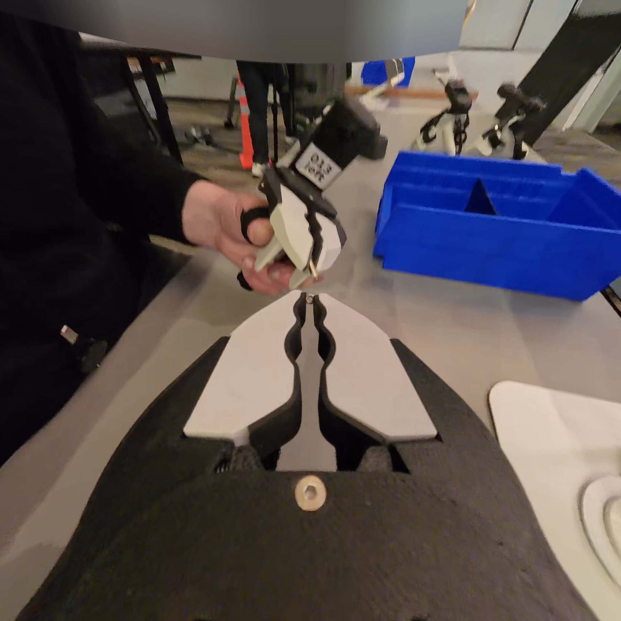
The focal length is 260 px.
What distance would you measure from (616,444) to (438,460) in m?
0.29

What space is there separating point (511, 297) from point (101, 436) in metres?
0.48

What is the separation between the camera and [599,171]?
2.56 m

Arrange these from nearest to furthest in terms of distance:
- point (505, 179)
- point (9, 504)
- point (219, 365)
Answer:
point (219, 365) < point (9, 504) < point (505, 179)

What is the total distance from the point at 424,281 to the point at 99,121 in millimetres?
442

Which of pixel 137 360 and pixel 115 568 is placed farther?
pixel 137 360

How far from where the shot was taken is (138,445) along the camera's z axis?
2.43 inches

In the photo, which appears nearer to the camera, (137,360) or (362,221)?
(137,360)

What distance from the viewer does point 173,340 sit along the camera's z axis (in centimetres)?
29.2

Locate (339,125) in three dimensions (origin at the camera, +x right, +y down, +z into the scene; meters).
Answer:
(0.026, -0.163, 0.230)

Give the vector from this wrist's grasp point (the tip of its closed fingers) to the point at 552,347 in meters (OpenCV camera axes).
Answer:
(0.272, 0.049, 0.148)

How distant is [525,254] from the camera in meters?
0.31

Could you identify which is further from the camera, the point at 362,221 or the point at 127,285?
the point at 362,221

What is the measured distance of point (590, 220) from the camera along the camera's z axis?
1.196 feet

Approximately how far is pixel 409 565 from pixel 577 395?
1.066 ft

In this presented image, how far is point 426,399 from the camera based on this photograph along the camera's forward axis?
7.4 cm

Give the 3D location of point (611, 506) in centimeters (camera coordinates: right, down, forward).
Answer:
(21.2, 13.8, 18.4)

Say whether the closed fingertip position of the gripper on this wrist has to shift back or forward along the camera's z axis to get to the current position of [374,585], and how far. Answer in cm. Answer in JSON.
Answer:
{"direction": "back", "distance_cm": 10.5}

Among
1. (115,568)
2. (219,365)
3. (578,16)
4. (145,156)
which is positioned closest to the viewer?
(115,568)

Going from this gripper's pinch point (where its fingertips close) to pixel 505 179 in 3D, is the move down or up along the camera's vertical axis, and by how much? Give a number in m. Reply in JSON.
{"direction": "up", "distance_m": 0.207}

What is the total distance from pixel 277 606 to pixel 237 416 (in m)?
0.04

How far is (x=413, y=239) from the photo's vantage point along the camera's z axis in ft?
1.09

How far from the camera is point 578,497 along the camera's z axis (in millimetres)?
194

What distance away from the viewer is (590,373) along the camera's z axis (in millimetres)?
271

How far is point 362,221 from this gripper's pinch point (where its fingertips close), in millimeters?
388

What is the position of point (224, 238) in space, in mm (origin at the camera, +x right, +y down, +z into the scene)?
(-96, -80, 291)

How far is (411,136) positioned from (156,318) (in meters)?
1.04
